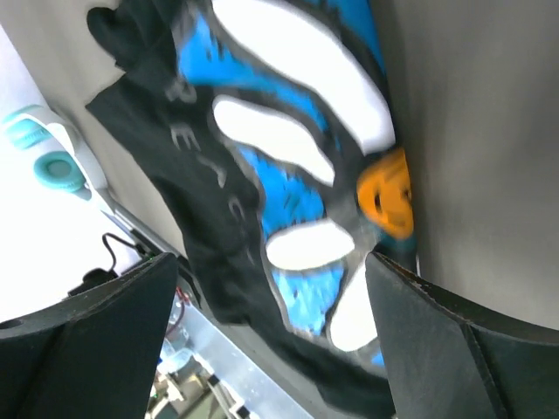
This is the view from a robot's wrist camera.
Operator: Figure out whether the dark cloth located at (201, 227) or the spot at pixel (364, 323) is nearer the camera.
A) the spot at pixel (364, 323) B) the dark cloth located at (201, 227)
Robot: A
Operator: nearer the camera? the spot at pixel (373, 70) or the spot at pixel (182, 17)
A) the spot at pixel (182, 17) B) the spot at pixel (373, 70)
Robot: B
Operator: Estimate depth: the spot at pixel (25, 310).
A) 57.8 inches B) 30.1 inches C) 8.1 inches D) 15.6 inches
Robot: B
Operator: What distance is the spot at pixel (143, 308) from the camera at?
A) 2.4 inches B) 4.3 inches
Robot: B
